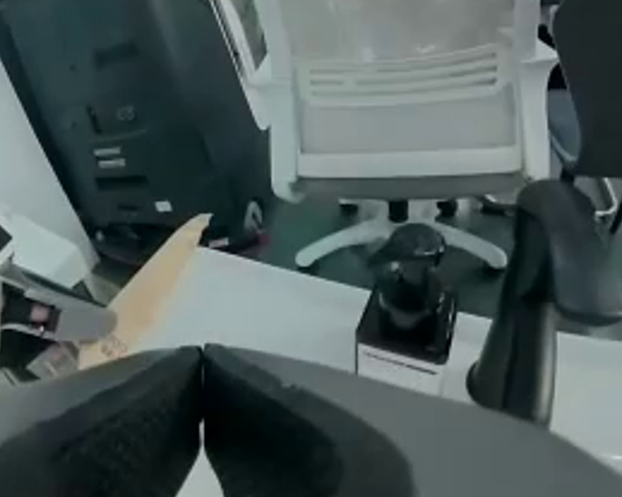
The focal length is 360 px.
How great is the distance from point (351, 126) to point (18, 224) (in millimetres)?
640

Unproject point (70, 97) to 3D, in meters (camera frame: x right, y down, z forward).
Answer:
(-0.625, -0.391, 0.756)

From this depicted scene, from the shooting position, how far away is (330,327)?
1.173ft

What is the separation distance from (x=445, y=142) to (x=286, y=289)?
38.5cm

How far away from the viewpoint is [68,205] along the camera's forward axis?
1.003 meters

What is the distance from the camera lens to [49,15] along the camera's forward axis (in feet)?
1.973

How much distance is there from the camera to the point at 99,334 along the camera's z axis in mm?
264

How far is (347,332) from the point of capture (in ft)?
1.152

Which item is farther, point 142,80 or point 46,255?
point 142,80

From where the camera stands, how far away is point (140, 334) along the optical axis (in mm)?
304

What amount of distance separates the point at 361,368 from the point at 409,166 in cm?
39.5

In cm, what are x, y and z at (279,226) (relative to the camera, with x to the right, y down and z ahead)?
(-9.9, -6.9, 119.2)

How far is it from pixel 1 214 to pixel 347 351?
0.976 feet

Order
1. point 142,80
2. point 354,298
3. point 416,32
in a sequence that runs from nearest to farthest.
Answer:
point 354,298 < point 416,32 < point 142,80

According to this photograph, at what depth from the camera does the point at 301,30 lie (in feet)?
1.699

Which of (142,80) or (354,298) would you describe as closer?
(354,298)

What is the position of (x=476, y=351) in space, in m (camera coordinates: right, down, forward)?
(0.144, 0.090, 0.321)

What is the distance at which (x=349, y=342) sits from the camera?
1.128ft

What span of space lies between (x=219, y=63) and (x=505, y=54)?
71.5 centimetres

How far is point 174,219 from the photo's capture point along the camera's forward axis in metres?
0.990

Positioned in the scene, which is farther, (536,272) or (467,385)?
(467,385)

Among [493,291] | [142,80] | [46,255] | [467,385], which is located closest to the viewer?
[467,385]

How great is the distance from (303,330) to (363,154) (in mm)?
359
